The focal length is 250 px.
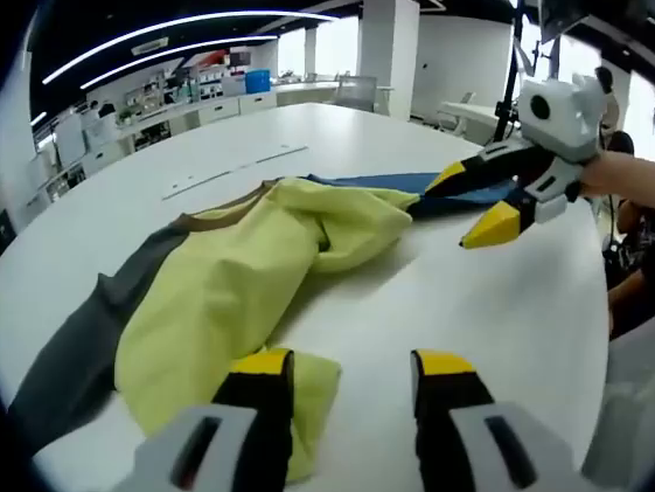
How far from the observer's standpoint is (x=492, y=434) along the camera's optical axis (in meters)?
0.04

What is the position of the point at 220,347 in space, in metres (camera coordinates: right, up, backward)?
(-0.063, -0.057, -0.123)

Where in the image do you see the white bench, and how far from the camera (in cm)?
(492, 312), 16.4 cm

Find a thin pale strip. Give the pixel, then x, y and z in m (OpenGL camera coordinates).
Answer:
(230, 170), at (-0.172, 0.132, -0.396)

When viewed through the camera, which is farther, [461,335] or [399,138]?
[399,138]

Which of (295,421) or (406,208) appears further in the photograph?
(406,208)

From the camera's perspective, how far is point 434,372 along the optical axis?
86mm

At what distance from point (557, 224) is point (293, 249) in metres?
0.40

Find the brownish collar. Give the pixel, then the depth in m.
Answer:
(218,215), 0.268 m

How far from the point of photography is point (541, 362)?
0.12 m

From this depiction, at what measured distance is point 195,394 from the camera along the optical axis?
0.11 metres

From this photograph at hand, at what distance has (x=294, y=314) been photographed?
175 millimetres

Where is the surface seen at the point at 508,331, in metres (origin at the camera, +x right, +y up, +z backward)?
(0.142, -0.068, -0.148)

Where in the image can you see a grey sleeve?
(78,342)

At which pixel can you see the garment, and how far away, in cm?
(241, 278), 14.6 cm

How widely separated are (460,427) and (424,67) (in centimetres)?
530.0

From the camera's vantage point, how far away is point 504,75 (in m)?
2.62

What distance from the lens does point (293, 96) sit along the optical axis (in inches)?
93.79

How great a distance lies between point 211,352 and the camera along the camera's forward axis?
0.12m

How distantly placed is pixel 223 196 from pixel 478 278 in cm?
32.6

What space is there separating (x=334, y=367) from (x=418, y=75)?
5.29 meters

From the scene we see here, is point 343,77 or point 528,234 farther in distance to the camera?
point 343,77
